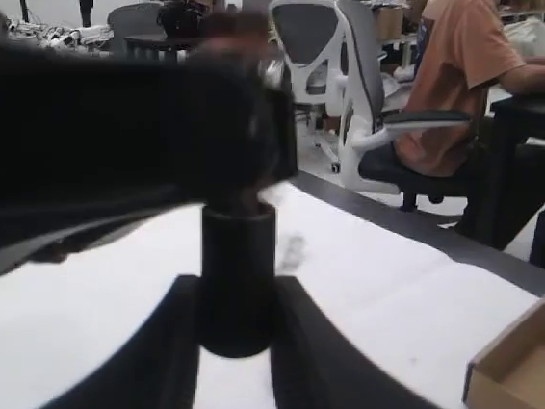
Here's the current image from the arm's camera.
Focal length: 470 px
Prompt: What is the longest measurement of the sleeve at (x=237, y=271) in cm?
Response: 3.3 centimetres

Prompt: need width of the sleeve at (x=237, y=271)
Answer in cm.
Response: 1.8 centimetres

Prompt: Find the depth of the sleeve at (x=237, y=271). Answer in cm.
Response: 10.6 centimetres

